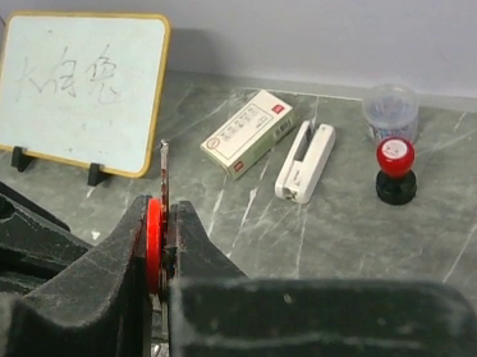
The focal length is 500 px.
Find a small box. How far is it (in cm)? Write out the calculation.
Location: (262, 122)
Opposite edges: (217, 163), (284, 102)
Apparent size = √((284 - 217)² + (163 - 102)²) = 91 px
Actual size ≈ 11.4 cm
Distance from the camera = focal length · actual size / apparent size = 500 · 11.4 / 91 = 62.6 cm
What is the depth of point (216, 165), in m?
0.65
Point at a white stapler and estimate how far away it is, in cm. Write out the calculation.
Location: (313, 141)
Opposite edges: (289, 154), (321, 168)
Apparent size = √((321 - 289)² + (168 - 154)²) = 35 px
Actual size ≈ 4.0 cm
Distance from the camera = focal length · actual size / apparent size = 500 · 4.0 / 35 = 57.1 cm
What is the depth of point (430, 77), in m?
0.61
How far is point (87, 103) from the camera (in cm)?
69.3
